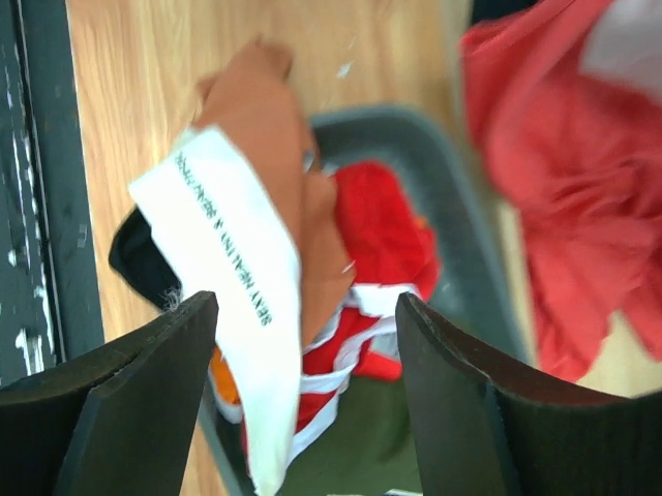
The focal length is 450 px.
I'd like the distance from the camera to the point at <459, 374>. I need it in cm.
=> 8.4
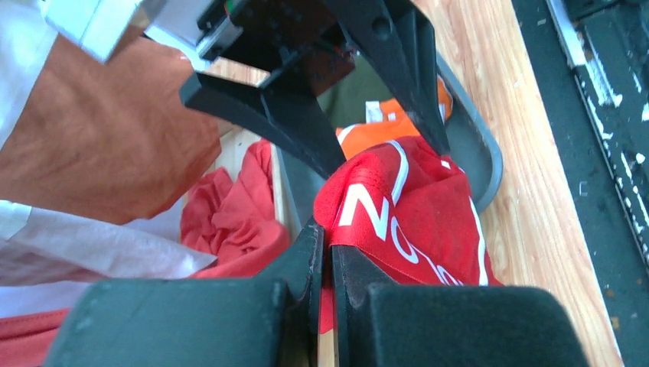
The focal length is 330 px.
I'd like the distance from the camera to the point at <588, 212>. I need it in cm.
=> 31.6
